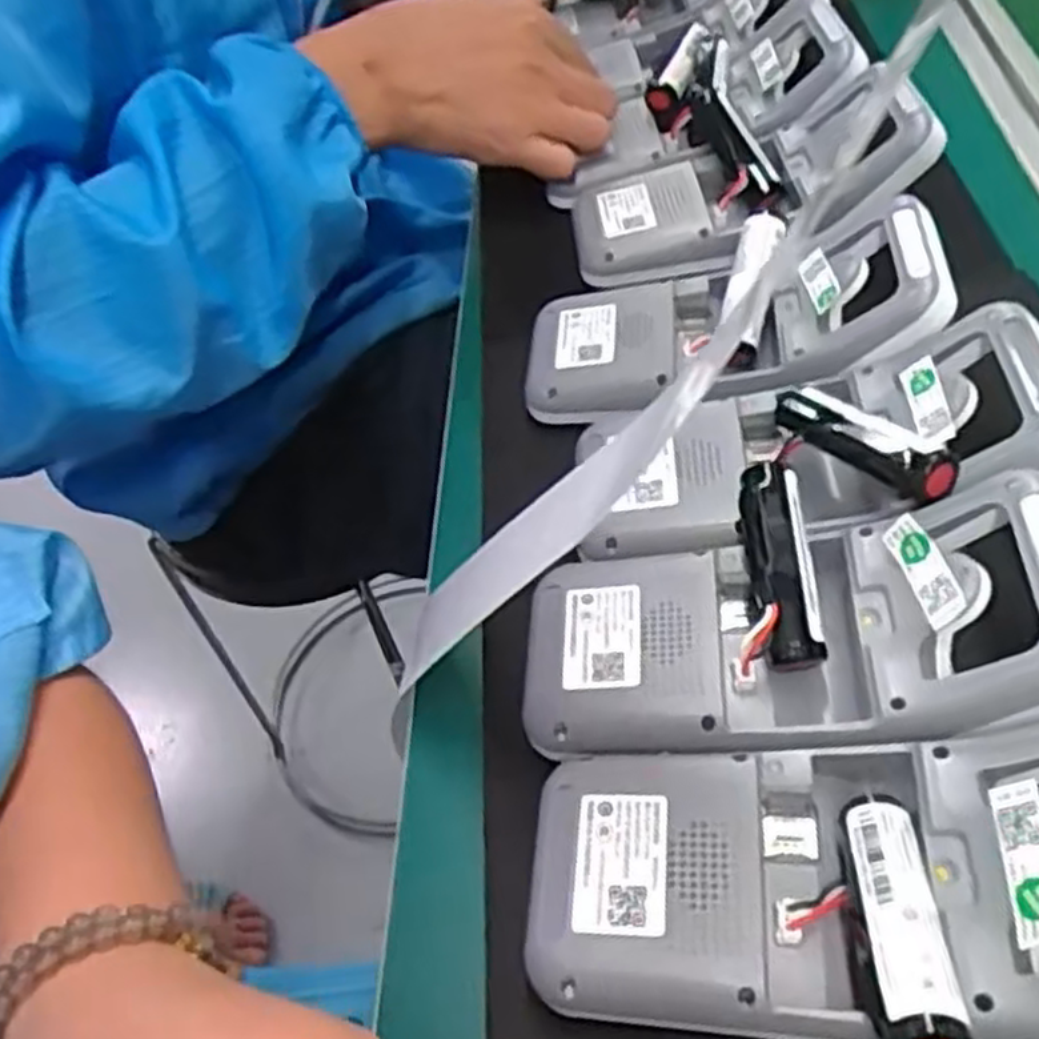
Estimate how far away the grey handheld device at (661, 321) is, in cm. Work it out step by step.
Endpoints: (525, 389), (949, 261)
Actual size ≈ 18.5 cm
Apparent size = √((949 − 525)² + (389 − 261)²) = 443 px
Focal length ≈ 960 px
Depth = focal length × actual size ÷ apparent size = 960 × 18.5 ÷ 443 = 40.1 cm
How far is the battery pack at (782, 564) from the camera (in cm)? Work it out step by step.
Endpoints: (776, 457), (790, 669)
Actual size ≈ 6.9 cm
Apparent size = √((790 − 776)² + (669 − 457)²) = 212 px
Depth = focal length × actual size ÷ apparent size = 960 × 6.9 ÷ 212 = 31.2 cm
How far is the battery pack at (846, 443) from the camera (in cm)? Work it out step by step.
Endpoints: (776, 397), (953, 489)
Actual size ≈ 6.8 cm
Apparent size = √((953 − 776)² + (489 − 397)²) = 199 px
Depth = focal length × actual size ÷ apparent size = 960 × 6.8 ÷ 199 = 32.8 cm
